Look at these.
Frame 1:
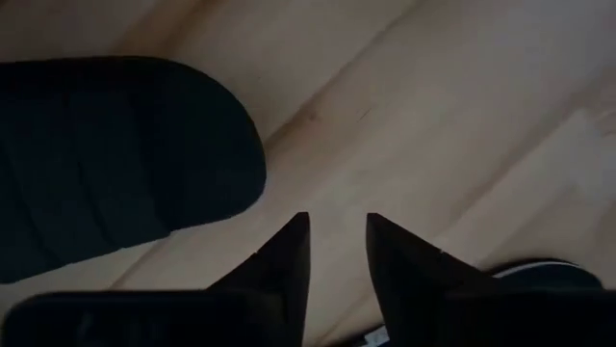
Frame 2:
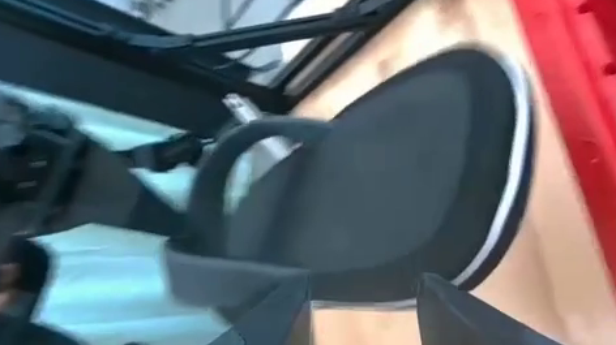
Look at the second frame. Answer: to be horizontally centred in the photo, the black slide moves left.
